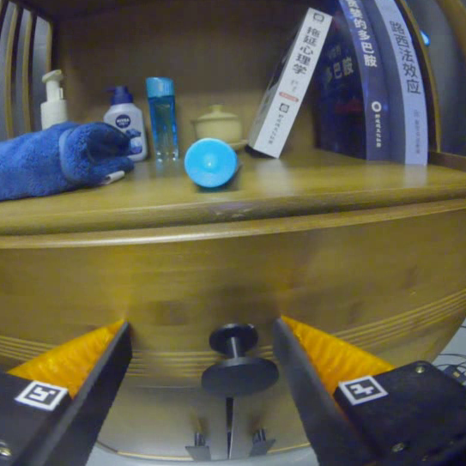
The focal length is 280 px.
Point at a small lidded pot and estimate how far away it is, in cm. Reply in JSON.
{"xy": [218, 124], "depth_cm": 35.6}
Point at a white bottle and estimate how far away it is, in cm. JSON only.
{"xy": [125, 123], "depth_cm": 38.7}
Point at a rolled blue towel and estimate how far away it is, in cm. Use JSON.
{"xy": [30, 163], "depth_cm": 18.5}
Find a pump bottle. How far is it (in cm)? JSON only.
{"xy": [53, 100], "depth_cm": 34.1}
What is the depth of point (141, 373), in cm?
14.8
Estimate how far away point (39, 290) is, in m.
0.132
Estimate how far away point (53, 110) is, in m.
0.345
